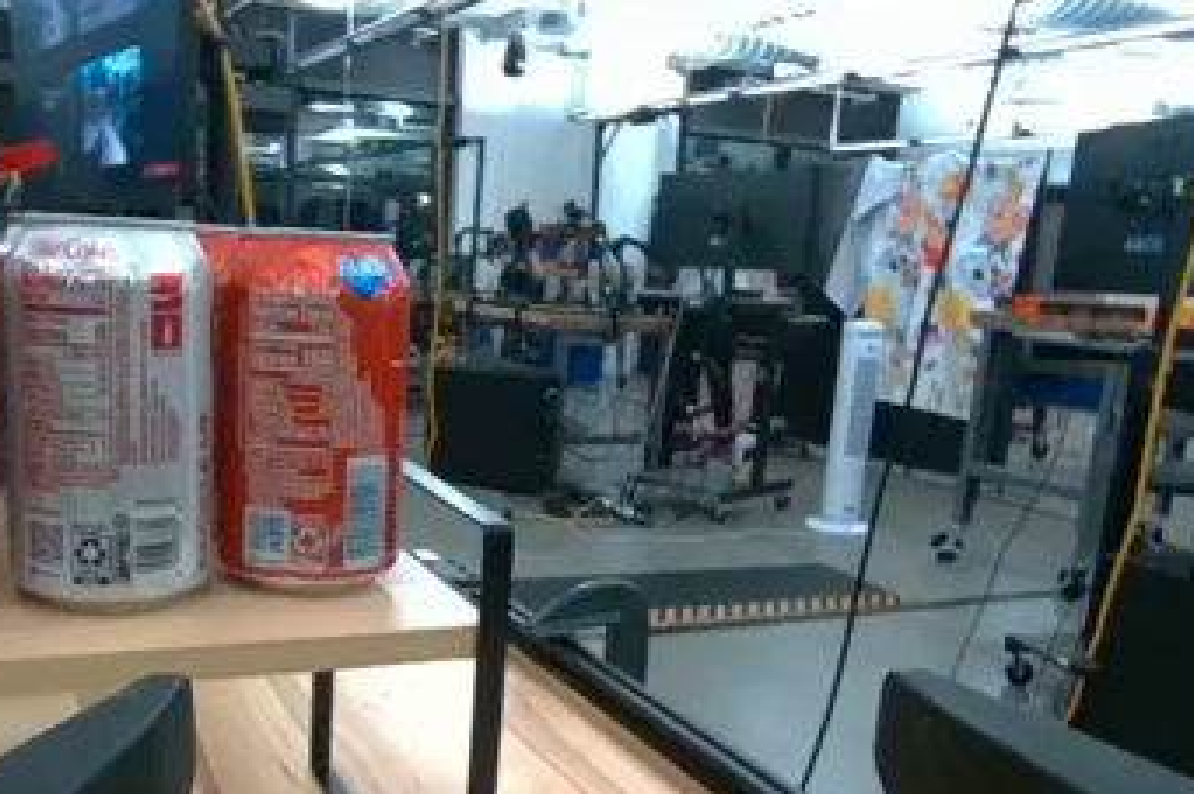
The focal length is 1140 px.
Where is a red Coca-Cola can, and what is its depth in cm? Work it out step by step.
Location: (316, 299)
Opposite edges: (306, 232), (306, 589)
Size in pixels = 589 - 232 = 357 px
Actual size ≈ 11.9 cm
Depth = focal length · actual size / size in pixels = 1140 · 11.9 / 357 = 38.0 cm
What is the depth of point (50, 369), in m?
0.346
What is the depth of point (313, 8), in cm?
502.8
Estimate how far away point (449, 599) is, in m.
0.394
